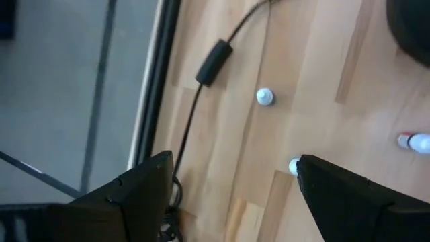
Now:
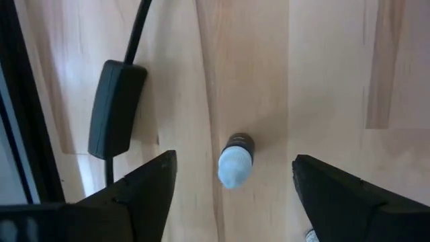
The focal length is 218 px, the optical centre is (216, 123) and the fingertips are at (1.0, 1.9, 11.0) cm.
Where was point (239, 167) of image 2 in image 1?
[267, 97]
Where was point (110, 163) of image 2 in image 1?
[200, 89]
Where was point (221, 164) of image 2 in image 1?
[258, 93]
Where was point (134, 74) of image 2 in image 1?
[228, 49]
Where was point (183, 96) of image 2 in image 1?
[246, 67]
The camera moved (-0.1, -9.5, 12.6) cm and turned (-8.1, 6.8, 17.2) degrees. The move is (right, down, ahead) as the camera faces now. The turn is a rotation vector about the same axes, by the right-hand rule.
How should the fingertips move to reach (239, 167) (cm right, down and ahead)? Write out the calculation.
Same point in image 1: (267, 97)
Lens distortion: small
With the camera's turn undone = (267, 97) rotated by (8.1, -6.8, -17.2) degrees = (227, 56)
Disparity in y = 56 - 167 = -111 px
Pixels from centre = 56 - 123 = -67 px
Depth = (focal length * move down - pixels from centre * move ahead) / disparity = (218 * (-9.5) - (-67) * 12.6) / (-111) = (-2071 - (-844.2)) / (-111) = -1226.8 / (-111) = 11.1 cm
Right of the camera = (x - centre x) * depth / focal length = (239 - 216) * 11.1 / 218 = 1.2 cm
Down from the camera = (y - centre y) * depth / focal length = (167 - 123) * 11.1 / 218 = 2.2 cm
Offset = (right, down, depth) - fingertips = (1.2, 2.2, 11.1) - (1.0, 1.9, 11.0) = (0.2, 0.3, 0.1) cm
If I closed now, would that point be between the fingertips? yes
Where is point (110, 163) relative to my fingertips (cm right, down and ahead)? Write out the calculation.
Same point in image 1: (200, 89)
Lens distortion: small
With the camera's turn undone = (200, 89) rotated by (8.1, -6.8, -17.2) degrees = (158, 67)
Disparity in y = 67 - 163 = -96 px
Pixels from centre = 67 - 123 = -56 px
Depth = (focal length * move down - pixels from centre * move ahead) / disparity = (218 * (-9.5) - (-56) * 12.6) / (-96) = (-2071 - (-705.6)) / (-96) = -1365.4 / (-96) = 14.2 cm
Right of the camera = (x - centre x) * depth / focal length = (110 - 216) * 14.2 / 218 = -6.9 cm
Down from the camera = (y - centre y) * depth / focal length = (163 - 123) * 14.2 / 218 = 2.6 cm
Offset = (right, down, depth) - fingertips = (-6.9, 2.6, 14.2) - (1.0, 1.9, 11.0) = (-7.9, 0.7, 3.2) cm
If I closed now, would that point be between the fingertips? no
